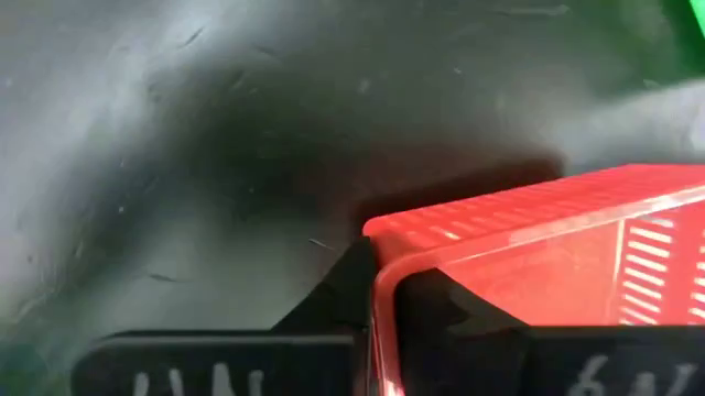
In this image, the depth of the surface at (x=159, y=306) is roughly 11 cm.
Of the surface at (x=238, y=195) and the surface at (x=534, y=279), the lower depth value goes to the surface at (x=238, y=195).
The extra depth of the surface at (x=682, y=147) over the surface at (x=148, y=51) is 10 cm.
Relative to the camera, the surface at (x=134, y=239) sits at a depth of 10 cm.
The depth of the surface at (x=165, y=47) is 10 cm.
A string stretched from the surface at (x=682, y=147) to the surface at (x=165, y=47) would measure 25 cm.
